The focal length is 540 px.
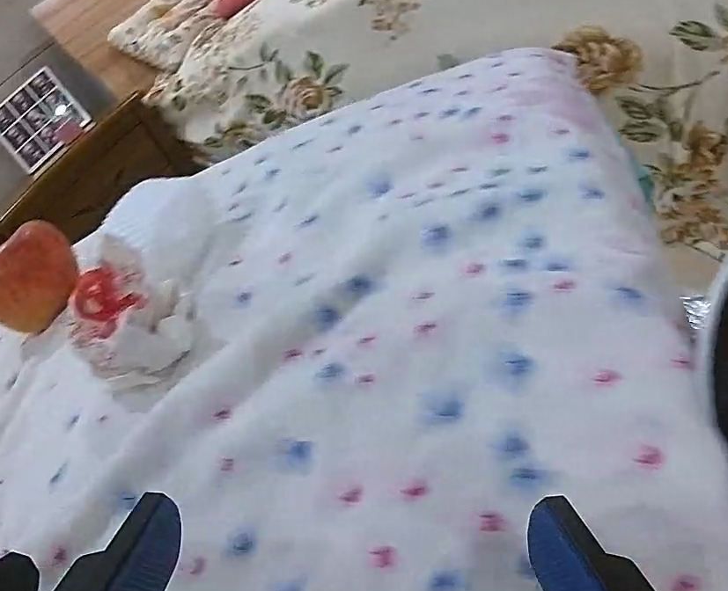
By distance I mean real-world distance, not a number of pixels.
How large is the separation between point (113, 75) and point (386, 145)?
57.08 inches

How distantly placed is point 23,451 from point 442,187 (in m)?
0.28

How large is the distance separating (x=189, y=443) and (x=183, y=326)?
0.07 m

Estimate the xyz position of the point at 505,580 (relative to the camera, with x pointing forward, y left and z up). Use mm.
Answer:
(116, -36, -69)

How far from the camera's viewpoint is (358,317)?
210 millimetres

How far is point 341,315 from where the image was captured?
21.8 centimetres

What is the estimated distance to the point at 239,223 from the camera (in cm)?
32.9

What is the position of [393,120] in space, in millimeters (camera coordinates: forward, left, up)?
(335, -19, 112)

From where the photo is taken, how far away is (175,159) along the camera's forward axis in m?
1.40

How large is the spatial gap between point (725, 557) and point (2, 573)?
22.6 centimetres

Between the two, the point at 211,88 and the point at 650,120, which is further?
the point at 211,88

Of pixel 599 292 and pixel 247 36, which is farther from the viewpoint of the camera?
pixel 247 36

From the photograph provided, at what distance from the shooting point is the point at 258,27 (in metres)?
1.09

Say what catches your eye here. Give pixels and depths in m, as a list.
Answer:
- apple (28, 277): 0.353 m
- bin (726, 315): 0.163 m

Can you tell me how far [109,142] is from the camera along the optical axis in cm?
126.3

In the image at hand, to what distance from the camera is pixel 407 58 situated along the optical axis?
2.945 feet

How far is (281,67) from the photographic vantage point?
1090mm

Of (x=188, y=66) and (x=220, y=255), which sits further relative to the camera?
(x=188, y=66)
